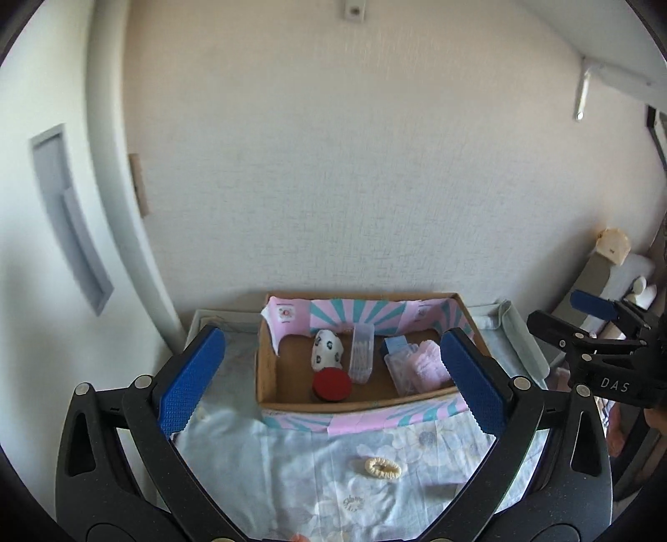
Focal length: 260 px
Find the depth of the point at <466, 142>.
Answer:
Close to 25.0cm.
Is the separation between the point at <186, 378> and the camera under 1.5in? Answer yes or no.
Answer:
No.
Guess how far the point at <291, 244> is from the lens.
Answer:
Its depth is about 31.3cm.
